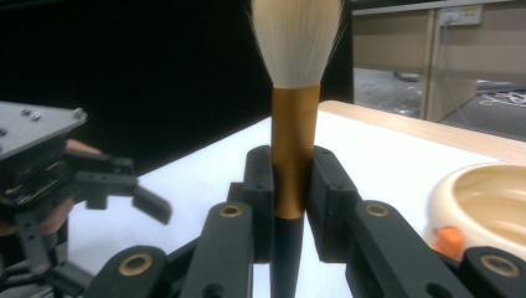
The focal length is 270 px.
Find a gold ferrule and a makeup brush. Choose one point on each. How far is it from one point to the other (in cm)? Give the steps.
Gold ferrule: at (294, 102), depth ~ 8.4 cm
Makeup brush: at (294, 24), depth ~ 7.4 cm
Difference in the image plane ~ 2.0 cm
Depth difference = 8.4 - 7.4 = 1.0 cm
Distance = sqrt(difference in the image plane**2 + depth difference**2) = sqrt(2.0**2 + 1.0**2) = 2.2 cm
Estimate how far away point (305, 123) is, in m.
0.087
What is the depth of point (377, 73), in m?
2.756
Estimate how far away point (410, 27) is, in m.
1.609
